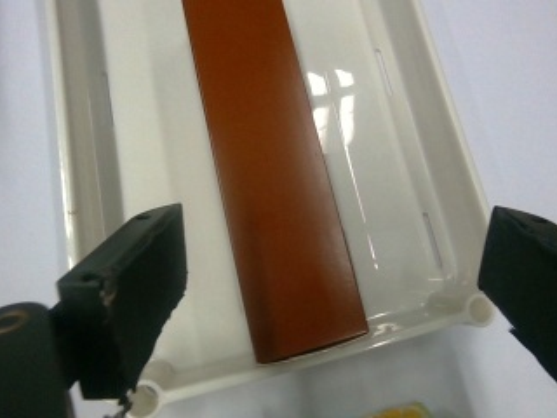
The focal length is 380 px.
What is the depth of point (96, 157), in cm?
20.3
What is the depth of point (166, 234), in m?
0.082
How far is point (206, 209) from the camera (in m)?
0.212
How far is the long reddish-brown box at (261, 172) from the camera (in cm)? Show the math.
Physical size ≈ 4.6 cm
Opposite edges: (219, 183), (322, 157)
Size in the image = √((322 − 219)² + (183 − 157)²) = 106 px
Distance = focal length × physical size ÷ size in the image = 380 × 4.6 ÷ 106 = 16.5 cm
